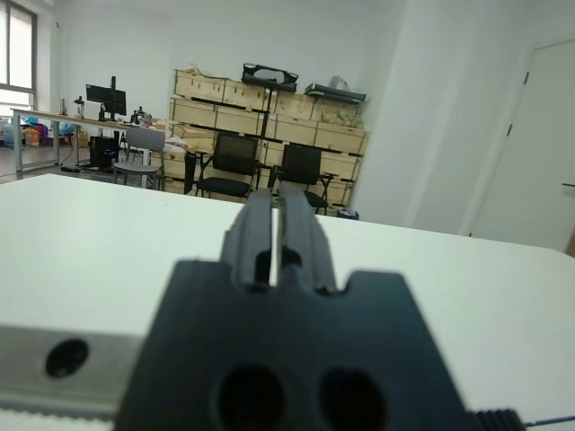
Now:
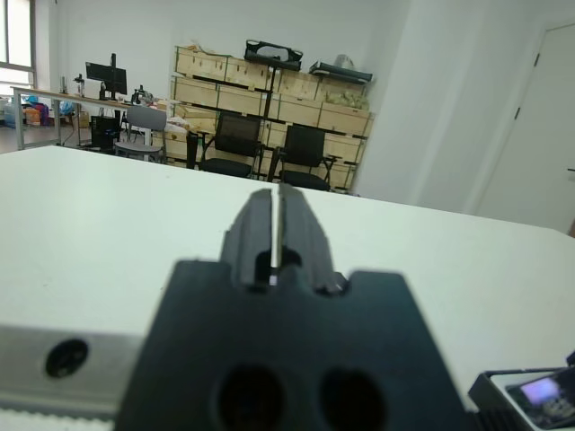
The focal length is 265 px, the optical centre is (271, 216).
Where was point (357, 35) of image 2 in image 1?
[350, 58]
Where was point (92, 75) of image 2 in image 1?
[91, 97]
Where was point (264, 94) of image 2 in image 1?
[261, 115]
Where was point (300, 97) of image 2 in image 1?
[296, 117]
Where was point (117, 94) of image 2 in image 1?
[116, 115]
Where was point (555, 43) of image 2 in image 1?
[544, 62]
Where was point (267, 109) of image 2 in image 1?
[264, 129]
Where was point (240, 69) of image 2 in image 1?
[237, 91]
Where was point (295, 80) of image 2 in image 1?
[291, 101]
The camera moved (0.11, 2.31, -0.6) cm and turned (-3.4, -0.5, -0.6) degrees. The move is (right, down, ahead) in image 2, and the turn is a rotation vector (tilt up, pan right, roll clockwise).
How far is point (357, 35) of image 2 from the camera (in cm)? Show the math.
In image 1: (350, 58)
Lens distortion: small
With the camera's turn undone = (350, 58) rotated by (3.4, 0.5, 0.6) degrees = (357, 36)
Parallax in y = 36 − 35 = 1 px, too small to triangulate
Depth ≈ 301.2 cm
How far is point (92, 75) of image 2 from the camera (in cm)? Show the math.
In image 1: (91, 97)
Lens distortion: small
With the camera's turn undone = (91, 97) rotated by (3.4, 0.5, 0.6) degrees = (91, 76)
Parallax in x = 91 − 92 = -1 px, too small to triangulate
Depth ≈ 304.3 cm
